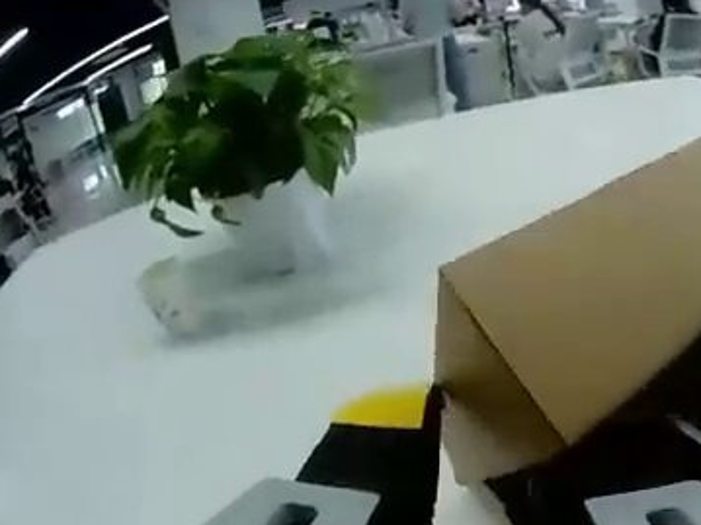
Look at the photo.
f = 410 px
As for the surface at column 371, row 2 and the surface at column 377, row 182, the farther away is the surface at column 371, row 2.
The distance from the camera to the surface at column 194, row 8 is 4.4 metres.
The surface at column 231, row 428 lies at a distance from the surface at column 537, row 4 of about 3.1 metres.
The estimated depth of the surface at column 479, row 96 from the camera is 2.9 metres.
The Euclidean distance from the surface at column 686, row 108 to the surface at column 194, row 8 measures 5.6 metres.
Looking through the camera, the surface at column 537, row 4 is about 2.3 metres away.
